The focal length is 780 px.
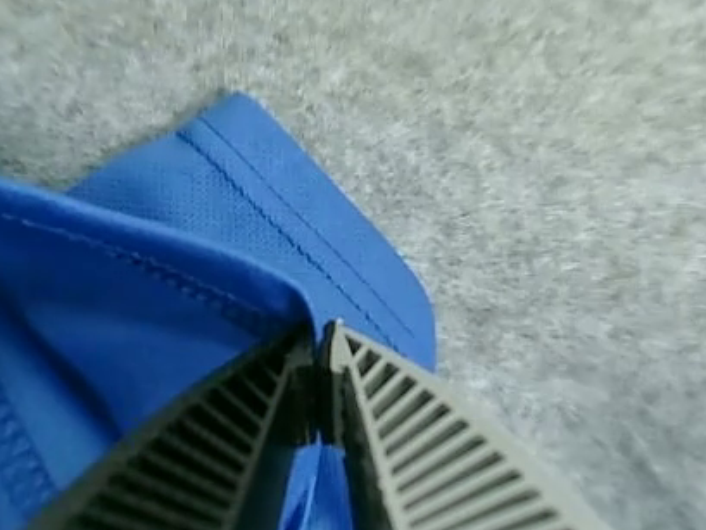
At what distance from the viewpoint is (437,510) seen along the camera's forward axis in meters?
0.09

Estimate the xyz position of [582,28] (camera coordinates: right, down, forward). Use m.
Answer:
(0.057, -0.059, 0.194)

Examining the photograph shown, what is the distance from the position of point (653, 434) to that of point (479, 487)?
11.9 centimetres

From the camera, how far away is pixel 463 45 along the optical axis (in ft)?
0.62

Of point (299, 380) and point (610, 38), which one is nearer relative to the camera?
point (299, 380)

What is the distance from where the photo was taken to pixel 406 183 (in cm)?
18.7

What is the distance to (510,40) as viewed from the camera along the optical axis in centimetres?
19.1

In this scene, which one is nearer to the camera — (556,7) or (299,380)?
(299,380)

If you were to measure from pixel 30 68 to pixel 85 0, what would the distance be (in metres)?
0.02

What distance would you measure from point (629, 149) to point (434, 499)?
0.432 ft

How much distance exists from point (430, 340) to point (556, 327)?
3.1cm

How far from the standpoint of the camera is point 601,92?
7.61 inches

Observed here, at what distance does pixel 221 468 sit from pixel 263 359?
26mm

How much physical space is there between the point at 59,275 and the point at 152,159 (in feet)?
0.10

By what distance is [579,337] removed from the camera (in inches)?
7.43

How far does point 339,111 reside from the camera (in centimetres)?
18.6

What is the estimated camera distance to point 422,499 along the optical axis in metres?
0.09

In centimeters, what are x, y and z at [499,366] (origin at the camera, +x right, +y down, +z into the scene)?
(3.4, 2.4, 18.6)

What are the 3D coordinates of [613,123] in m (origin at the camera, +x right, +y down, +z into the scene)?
(0.064, -0.035, 0.193)

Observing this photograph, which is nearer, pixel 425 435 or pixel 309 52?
pixel 425 435

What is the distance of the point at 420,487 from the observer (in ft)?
0.30
